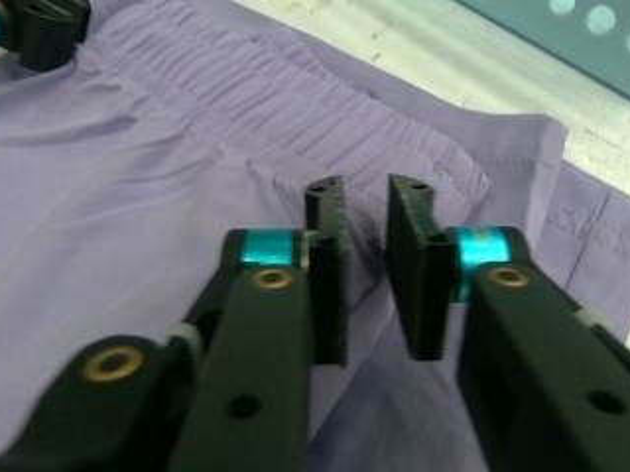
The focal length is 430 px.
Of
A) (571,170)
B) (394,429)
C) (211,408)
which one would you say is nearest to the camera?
(211,408)

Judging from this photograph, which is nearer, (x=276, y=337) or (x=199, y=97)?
(x=276, y=337)

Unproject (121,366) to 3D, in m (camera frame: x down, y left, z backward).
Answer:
(0.017, 0.026, -0.058)

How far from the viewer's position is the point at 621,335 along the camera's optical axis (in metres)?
0.113

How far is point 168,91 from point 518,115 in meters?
0.123

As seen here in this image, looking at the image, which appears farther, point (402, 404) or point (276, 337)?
point (402, 404)

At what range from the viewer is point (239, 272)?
0.081 metres

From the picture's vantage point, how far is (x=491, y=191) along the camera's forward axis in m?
0.129

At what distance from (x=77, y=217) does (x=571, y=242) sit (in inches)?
5.90

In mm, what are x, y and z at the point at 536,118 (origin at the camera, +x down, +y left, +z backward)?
(-39, -73, -138)

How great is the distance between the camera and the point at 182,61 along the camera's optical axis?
15.8cm

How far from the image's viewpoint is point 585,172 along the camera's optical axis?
0.137 meters

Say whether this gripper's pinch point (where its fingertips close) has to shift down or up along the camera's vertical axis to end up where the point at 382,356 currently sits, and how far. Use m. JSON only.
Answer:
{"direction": "down", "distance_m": 0.025}

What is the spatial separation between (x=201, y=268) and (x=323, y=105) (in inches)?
2.72

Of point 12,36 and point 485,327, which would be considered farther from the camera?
point 12,36

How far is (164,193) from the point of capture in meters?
0.136

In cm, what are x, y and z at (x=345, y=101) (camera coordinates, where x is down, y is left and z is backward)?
(-4.7, -1.1, -14.8)

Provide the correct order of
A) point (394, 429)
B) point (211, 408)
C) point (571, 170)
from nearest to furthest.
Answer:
1. point (211, 408)
2. point (394, 429)
3. point (571, 170)

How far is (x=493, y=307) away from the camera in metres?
0.064

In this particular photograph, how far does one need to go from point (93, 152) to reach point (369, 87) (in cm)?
10.1

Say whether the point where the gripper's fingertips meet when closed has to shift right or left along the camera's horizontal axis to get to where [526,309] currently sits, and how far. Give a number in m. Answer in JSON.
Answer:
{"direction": "right", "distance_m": 0.019}

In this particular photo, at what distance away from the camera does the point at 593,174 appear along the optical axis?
5.37 inches

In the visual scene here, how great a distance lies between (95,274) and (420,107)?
122mm

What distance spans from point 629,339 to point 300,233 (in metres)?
0.096

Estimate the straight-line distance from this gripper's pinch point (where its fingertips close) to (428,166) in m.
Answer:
0.039

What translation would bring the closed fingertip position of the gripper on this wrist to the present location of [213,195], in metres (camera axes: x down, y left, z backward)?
(-0.019, 0.044, -0.021)

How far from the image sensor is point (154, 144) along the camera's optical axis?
0.474 ft
